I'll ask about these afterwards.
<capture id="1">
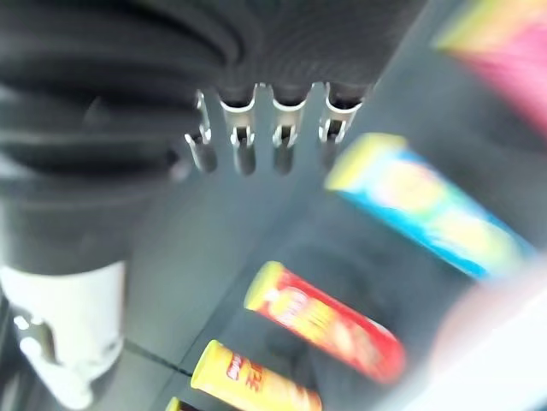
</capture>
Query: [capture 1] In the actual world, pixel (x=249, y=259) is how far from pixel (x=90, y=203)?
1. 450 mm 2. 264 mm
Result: 1
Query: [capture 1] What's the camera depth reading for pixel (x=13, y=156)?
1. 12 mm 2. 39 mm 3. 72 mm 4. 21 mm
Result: 3
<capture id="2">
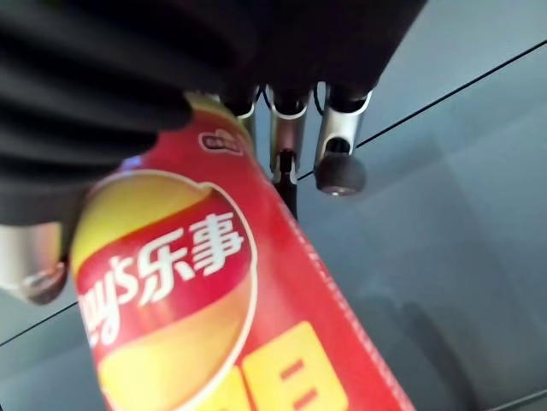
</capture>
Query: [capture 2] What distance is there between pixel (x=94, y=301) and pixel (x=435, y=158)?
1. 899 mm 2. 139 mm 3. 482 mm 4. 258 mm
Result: 4
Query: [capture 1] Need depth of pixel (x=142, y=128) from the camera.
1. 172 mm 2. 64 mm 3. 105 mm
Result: 2
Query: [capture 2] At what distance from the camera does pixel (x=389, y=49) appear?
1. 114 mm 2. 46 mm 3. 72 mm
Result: 3
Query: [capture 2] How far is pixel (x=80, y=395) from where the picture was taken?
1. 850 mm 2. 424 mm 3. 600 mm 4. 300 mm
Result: 4
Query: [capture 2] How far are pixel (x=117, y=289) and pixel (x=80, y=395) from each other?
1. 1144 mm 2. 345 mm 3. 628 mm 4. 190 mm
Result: 2
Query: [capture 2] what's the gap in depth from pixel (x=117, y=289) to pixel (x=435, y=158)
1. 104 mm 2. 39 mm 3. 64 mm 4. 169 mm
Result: 4
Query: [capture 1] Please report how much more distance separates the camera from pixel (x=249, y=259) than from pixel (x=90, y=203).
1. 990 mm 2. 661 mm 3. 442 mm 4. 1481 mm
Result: 3
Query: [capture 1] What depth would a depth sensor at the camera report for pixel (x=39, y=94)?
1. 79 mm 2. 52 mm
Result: 2
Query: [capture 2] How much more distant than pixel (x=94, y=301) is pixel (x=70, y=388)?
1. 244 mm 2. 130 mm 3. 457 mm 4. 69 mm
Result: 1
